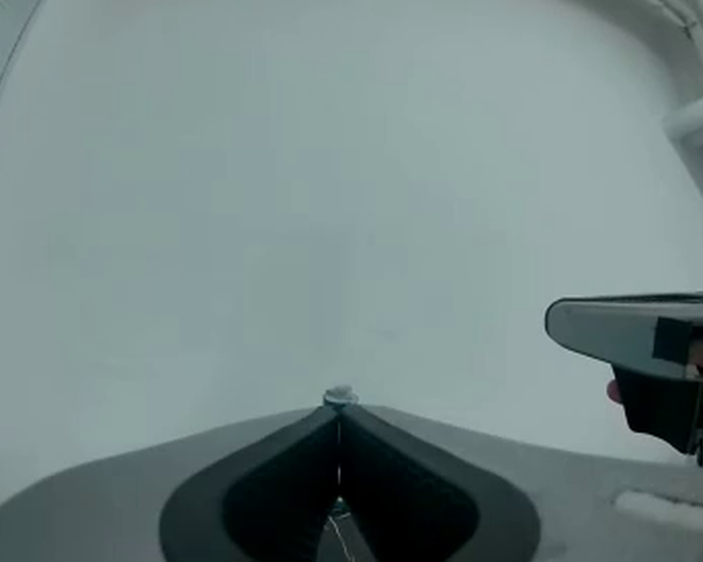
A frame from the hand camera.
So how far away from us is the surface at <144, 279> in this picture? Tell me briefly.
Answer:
74.1 cm.
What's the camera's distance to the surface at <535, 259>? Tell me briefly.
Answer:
Looks like 96.1 cm.
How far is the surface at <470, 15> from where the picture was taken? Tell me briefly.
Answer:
96.4 cm or so.
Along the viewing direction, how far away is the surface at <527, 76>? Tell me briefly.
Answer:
98.9 cm or so.
